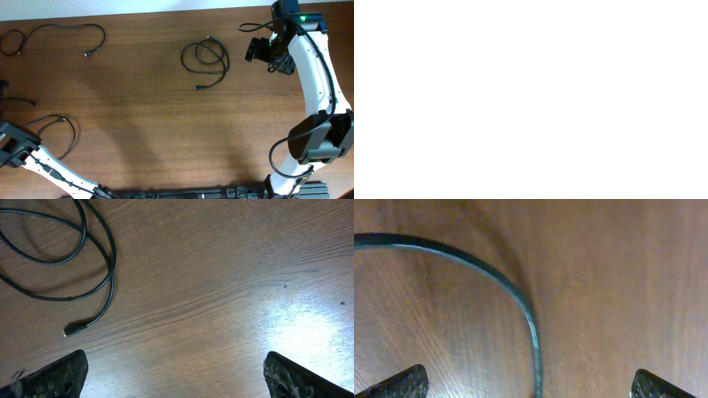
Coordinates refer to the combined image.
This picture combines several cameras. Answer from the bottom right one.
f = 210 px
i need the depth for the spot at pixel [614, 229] about 13.6 cm
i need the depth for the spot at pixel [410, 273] about 11.0 cm
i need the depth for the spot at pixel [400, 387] about 7.4 cm
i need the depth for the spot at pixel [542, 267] about 13.0 cm
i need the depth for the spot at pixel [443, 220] about 10.7 cm
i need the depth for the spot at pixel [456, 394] about 14.2 cm
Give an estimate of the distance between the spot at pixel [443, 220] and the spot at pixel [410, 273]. about 3.2 cm
